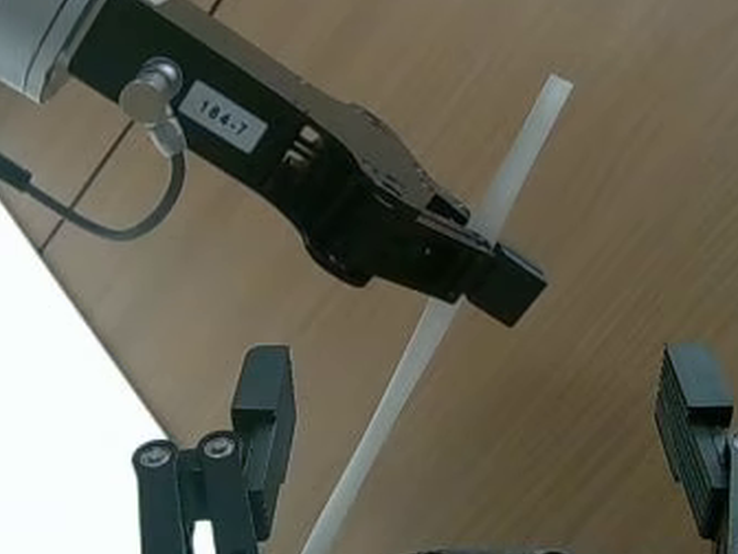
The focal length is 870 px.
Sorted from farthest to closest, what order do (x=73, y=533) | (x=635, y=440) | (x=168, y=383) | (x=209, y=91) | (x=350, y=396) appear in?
1. (x=168, y=383)
2. (x=350, y=396)
3. (x=635, y=440)
4. (x=73, y=533)
5. (x=209, y=91)

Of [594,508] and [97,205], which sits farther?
[97,205]

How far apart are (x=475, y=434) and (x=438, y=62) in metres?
0.329

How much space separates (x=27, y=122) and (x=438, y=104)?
52.3 cm

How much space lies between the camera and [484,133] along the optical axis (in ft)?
2.268

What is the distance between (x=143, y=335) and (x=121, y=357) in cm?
3.0

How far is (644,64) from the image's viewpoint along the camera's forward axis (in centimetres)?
61.6

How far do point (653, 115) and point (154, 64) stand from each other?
1.538ft

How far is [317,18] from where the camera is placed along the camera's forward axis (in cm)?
87.7

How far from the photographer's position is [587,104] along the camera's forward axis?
63.4 centimetres

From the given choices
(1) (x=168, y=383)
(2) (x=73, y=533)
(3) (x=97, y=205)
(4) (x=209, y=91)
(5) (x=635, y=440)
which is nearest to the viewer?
(4) (x=209, y=91)

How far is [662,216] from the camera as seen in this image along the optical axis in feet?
1.898

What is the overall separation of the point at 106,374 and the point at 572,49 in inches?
17.39

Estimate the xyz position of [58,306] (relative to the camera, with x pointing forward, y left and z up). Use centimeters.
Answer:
(73.8, 25.9, -2.4)

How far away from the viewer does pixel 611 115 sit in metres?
0.620

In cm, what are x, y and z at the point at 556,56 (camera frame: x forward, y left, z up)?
(66.6, -14.8, 17.4)

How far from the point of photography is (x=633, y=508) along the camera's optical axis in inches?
21.19

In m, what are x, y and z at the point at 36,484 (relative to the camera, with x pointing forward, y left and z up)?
(0.500, 0.187, -0.117)

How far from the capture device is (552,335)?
0.601 metres

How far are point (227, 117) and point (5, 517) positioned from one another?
324 mm

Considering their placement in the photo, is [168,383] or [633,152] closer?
[633,152]

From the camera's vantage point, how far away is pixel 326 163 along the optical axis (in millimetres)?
226

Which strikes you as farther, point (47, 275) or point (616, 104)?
point (47, 275)
